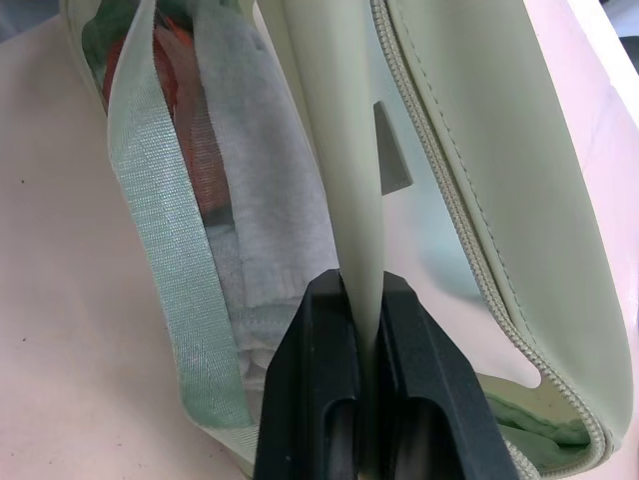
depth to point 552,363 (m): 0.095
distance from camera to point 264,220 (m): 0.130
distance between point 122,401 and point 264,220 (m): 0.095
